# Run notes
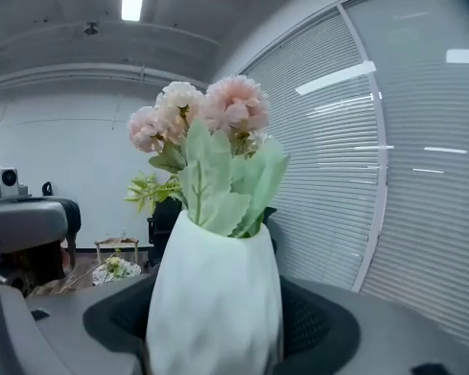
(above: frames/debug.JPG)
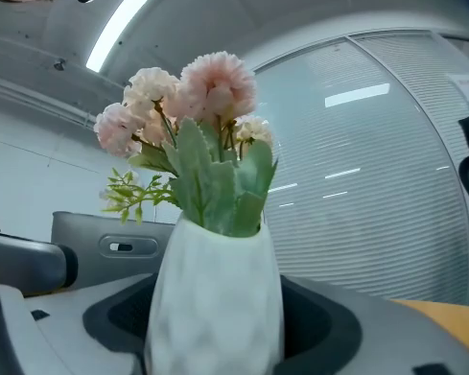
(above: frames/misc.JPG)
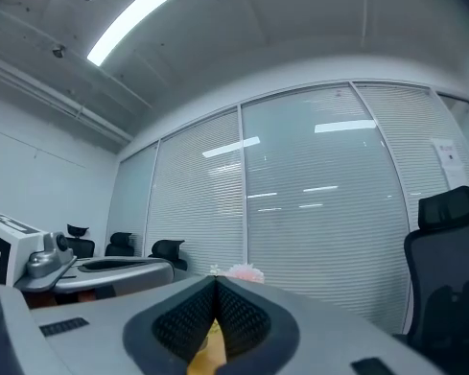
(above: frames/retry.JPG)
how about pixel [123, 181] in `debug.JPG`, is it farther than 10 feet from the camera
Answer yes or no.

No.

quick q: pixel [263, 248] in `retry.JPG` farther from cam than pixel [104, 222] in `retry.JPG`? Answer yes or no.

No.

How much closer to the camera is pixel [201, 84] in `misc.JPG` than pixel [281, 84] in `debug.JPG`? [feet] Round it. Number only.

3

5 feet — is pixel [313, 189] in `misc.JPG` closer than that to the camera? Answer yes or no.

Yes.

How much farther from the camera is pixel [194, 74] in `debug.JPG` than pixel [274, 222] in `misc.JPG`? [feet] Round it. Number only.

5

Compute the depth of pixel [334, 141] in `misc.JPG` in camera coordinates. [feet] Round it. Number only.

2

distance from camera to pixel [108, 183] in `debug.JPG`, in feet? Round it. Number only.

6

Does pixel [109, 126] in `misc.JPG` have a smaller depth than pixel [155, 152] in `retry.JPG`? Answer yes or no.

Yes.

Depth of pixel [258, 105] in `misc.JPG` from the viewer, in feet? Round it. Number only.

3

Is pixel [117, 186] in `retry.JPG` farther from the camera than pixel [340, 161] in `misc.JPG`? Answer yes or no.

Yes.

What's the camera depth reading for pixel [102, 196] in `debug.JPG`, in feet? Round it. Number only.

6

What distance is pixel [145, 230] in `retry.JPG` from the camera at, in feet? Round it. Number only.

4

